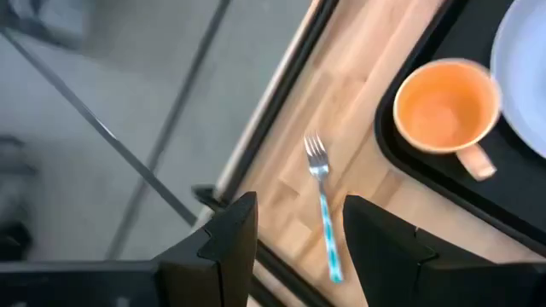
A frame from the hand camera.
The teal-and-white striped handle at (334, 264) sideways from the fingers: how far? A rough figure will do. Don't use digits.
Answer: Seven centimetres to the right
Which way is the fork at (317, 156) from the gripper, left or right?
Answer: Right
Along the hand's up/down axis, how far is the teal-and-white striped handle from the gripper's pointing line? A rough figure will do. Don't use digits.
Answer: Twenty-one centimetres down
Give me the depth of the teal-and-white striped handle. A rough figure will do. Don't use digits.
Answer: Thirty-eight centimetres
